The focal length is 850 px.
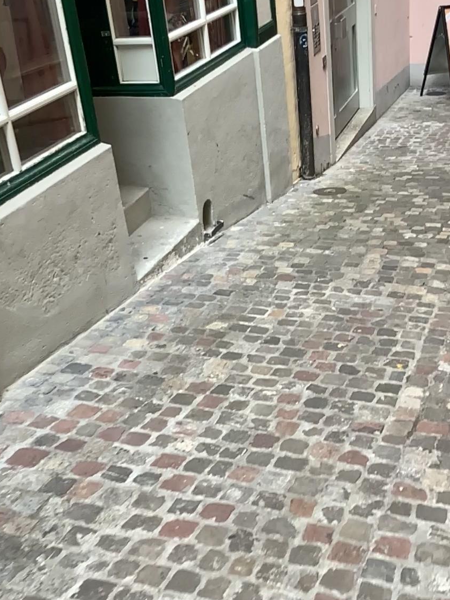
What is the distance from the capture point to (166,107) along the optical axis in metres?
4.85

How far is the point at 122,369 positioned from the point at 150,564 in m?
1.26

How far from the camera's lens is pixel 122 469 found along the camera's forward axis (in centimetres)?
276

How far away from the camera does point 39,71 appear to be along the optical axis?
12.2 feet

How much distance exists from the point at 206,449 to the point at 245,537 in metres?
0.50

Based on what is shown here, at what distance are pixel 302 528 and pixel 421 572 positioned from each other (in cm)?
38

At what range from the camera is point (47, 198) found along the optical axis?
3.55 metres

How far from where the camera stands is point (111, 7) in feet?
15.4

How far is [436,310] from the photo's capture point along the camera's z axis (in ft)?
12.8

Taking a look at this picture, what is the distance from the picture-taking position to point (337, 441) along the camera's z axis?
2.86 m

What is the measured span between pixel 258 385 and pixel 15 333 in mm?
961

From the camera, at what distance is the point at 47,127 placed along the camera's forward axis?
382 centimetres

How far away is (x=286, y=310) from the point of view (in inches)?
157

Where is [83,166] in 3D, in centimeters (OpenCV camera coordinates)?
(-63, -59, 384)

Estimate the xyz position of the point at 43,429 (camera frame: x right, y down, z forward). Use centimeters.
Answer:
(-64, 46, 303)

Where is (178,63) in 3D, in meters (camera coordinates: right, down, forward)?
(-0.26, -1.37, 4.98)
